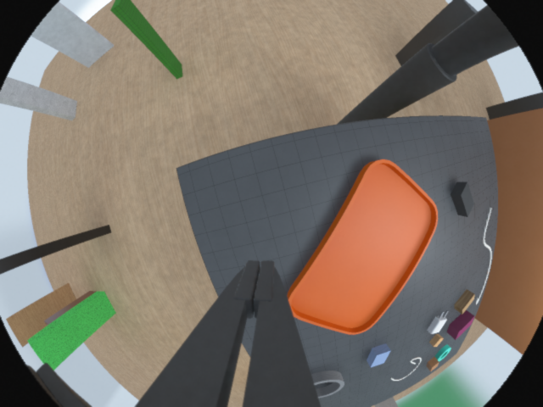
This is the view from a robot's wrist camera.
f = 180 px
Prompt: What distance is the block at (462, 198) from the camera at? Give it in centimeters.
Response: 17.6

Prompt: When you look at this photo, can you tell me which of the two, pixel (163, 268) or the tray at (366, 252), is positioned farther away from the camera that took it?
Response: pixel (163, 268)

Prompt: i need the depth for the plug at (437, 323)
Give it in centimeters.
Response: 20.9

